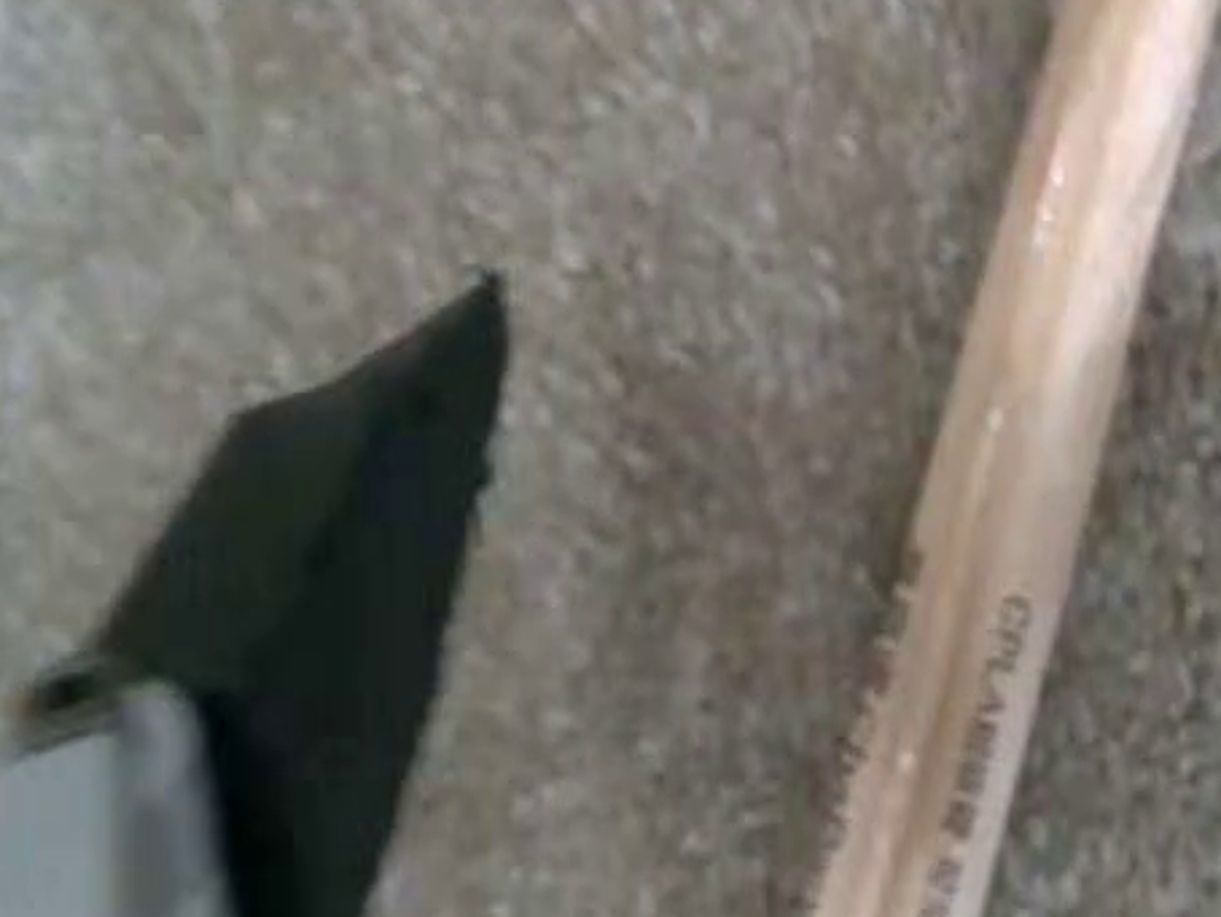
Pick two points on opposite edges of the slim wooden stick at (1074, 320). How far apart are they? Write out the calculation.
True size ~ 1.5 cm
Edges: (976, 293), (1132, 337)
Size in pixels = sqrt((1132 - 976)**2 + (337 - 293)**2) = 162 px
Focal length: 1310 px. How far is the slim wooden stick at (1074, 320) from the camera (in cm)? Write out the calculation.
Distance from the camera = focal length * true size / size in pixels = 1310 * 1.5 / 162 = 12.1 cm
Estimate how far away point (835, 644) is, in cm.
13.5
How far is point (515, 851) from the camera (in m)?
0.139
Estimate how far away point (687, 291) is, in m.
0.142
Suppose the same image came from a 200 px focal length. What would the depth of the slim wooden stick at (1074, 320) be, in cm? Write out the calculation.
Distance from the camera = focal length * true size / size in pixels = 200 * 1.5 / 162 = 1.9 cm
